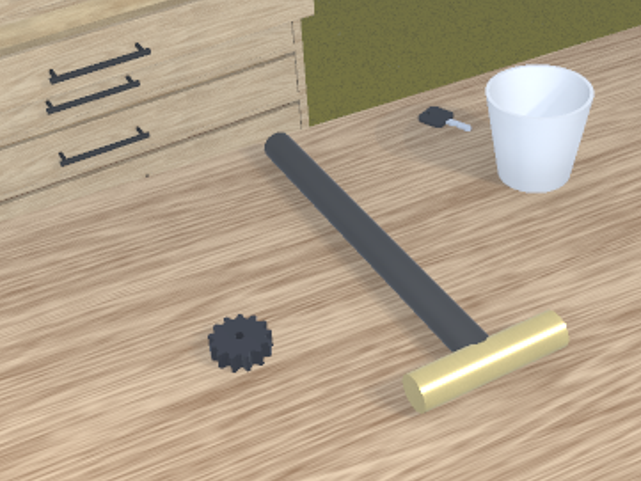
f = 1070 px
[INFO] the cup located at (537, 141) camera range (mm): 806
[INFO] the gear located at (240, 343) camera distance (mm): 716
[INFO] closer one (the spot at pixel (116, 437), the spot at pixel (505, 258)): spot at pixel (116, 437)
